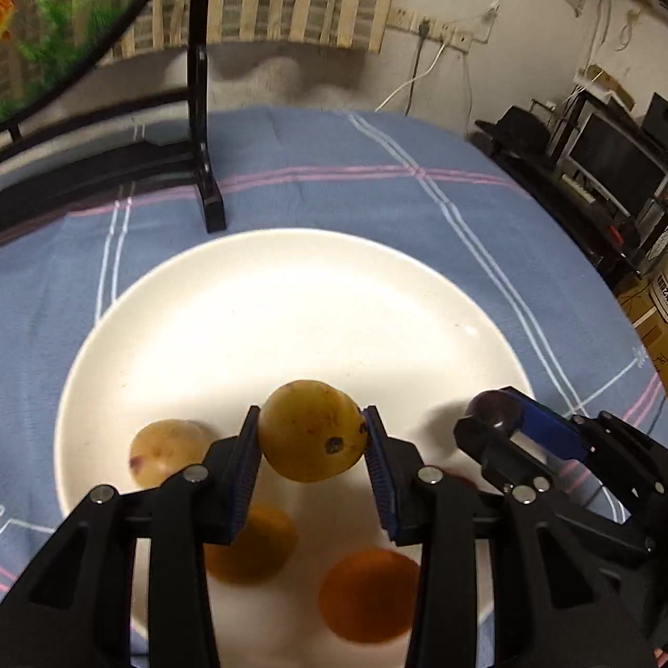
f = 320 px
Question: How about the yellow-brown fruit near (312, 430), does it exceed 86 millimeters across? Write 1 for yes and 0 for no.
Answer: 0

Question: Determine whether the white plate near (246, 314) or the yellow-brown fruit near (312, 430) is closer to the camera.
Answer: yellow-brown fruit

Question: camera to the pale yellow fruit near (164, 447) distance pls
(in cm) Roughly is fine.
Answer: 12

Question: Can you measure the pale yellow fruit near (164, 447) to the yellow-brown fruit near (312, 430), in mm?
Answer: 67

